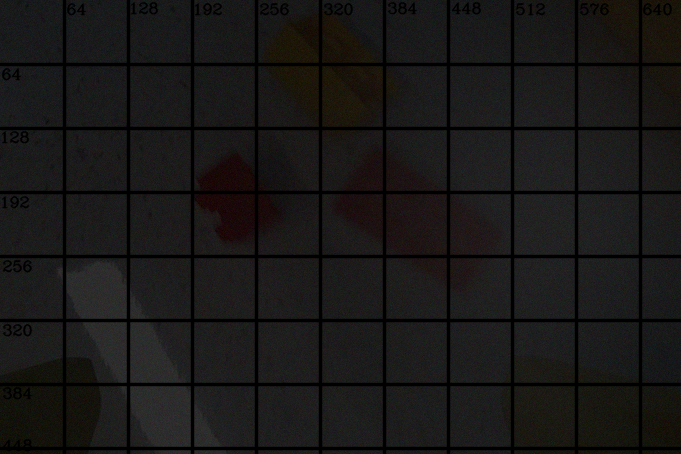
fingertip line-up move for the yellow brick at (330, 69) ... right: 0.012 m, up: 0.037 m
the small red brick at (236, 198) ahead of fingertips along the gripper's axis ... 0.098 m
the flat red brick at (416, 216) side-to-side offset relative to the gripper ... right: 0.048 m
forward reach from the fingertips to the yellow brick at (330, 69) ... 0.116 m
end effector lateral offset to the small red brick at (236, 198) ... left: 0.023 m
